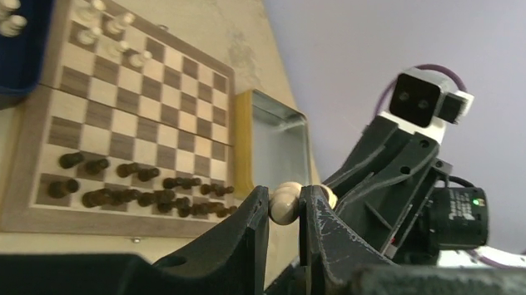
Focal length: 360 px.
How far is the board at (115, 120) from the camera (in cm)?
47.4
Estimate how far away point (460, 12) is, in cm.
68.2
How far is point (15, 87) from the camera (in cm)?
35.3
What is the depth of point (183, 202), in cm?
46.2
